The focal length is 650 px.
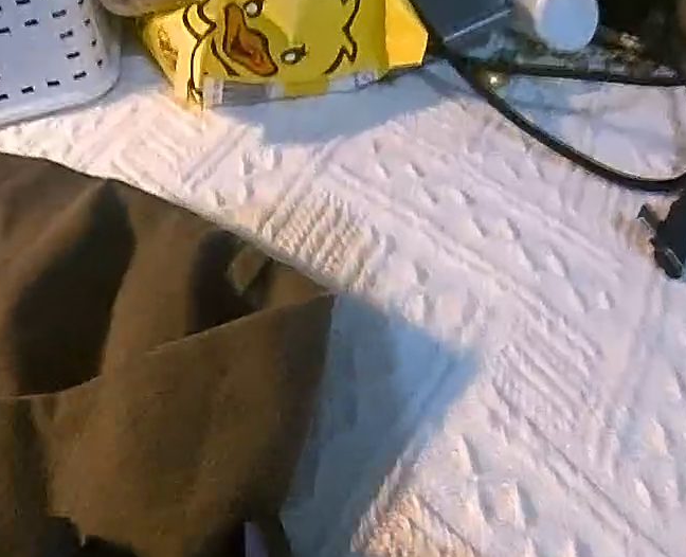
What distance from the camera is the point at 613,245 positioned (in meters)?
0.18

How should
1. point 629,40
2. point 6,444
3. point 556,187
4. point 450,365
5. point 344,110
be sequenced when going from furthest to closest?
1. point 629,40
2. point 344,110
3. point 556,187
4. point 450,365
5. point 6,444

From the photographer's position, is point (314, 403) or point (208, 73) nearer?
point (314, 403)

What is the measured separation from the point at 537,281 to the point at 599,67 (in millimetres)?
122

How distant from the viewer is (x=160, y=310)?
152 mm

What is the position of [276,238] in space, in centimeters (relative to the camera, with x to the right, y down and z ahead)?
(-1.8, -1.1, 18.5)

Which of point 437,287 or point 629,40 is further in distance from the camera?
point 629,40

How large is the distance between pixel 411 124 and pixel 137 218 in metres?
0.10

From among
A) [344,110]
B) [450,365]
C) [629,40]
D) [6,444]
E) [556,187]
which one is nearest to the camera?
[6,444]

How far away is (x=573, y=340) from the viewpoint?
0.16 meters

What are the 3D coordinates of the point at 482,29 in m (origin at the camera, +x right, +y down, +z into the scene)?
(0.057, -0.093, 0.233)

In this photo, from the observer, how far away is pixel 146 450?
122 millimetres

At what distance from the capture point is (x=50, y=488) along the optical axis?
0.12 m

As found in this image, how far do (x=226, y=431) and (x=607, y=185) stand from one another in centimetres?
14.6

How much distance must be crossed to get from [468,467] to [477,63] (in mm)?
152

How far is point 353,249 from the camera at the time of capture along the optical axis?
0.595 ft

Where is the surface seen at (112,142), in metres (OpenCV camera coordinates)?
(-0.079, -0.050, 0.219)

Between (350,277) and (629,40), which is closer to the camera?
(350,277)

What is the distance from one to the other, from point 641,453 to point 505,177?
95 millimetres

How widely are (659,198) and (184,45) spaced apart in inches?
6.37

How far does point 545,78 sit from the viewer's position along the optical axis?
237 millimetres

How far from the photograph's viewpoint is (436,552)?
12.6 cm

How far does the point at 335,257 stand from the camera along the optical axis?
18.0 cm
